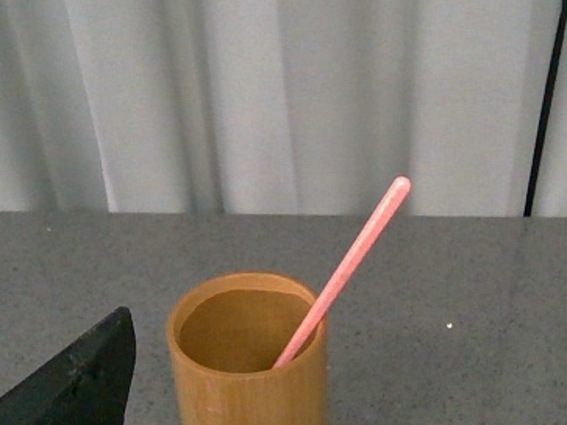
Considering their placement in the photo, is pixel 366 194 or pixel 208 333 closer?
pixel 208 333

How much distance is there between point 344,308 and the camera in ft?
1.711

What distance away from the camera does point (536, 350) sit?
46.7cm

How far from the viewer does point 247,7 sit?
1.726ft

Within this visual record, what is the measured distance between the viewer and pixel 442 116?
0.578 m

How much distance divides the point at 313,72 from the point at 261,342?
11.15 inches

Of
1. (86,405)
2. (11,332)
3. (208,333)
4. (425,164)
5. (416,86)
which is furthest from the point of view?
(425,164)

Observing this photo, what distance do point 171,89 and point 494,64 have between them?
0.306 m

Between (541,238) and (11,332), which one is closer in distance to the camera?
(11,332)

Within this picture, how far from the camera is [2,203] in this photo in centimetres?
68.5

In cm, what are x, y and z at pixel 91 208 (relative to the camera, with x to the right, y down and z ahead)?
(-21.7, -0.5, 72.3)

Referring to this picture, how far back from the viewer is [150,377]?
1.529 feet

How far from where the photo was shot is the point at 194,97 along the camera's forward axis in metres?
0.632

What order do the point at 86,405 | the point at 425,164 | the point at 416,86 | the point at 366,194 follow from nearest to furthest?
the point at 86,405
the point at 416,86
the point at 425,164
the point at 366,194

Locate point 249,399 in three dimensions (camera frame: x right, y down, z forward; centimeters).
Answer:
(-1.6, 8.7, 29.5)

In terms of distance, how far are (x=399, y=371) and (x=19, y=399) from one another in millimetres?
408

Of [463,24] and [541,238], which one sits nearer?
[463,24]

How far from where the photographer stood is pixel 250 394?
294 millimetres

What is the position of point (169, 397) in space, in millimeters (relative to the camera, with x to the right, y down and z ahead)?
(-79, 130, 448)

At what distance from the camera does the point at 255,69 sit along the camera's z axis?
1.837 ft

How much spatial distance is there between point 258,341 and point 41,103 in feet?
1.406

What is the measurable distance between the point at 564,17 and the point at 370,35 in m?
0.178

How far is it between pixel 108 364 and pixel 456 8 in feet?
1.638
